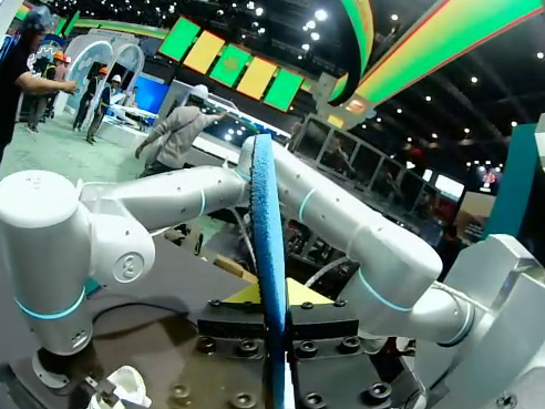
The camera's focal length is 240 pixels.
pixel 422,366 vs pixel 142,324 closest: Pixel 422,366.
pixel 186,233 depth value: 69.3 in.
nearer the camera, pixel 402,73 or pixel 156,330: Pixel 156,330.
